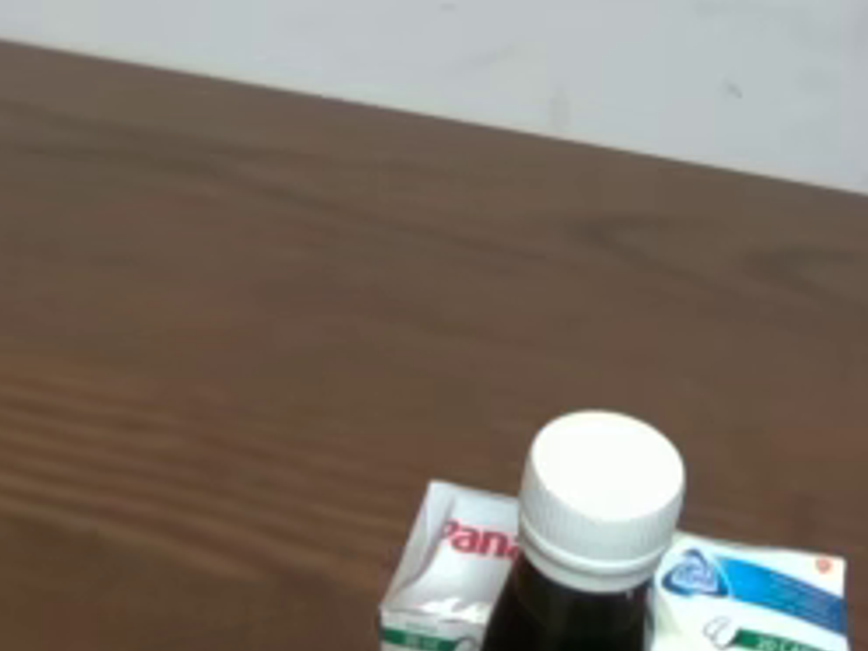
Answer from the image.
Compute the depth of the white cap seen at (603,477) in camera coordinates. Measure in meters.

0.209 m

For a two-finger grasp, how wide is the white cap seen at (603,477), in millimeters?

28 mm

